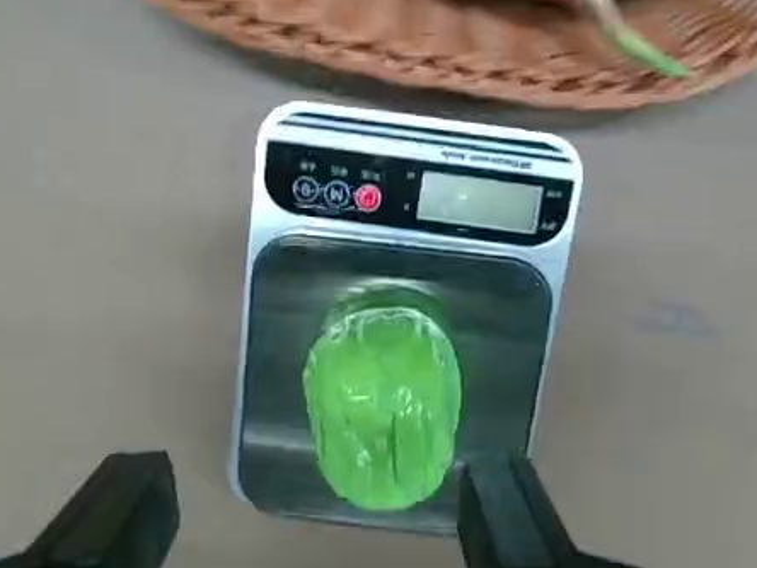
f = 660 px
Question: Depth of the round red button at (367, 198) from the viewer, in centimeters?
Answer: Roughly 30.1 centimeters.

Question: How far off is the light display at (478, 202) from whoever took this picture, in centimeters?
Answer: About 29.9 centimeters from the camera.

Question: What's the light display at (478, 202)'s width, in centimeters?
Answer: I'd put it at 2.2 centimeters.

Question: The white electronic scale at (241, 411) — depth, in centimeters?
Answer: Close to 32.1 centimeters.

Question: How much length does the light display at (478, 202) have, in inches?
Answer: 2.1 inches or so.

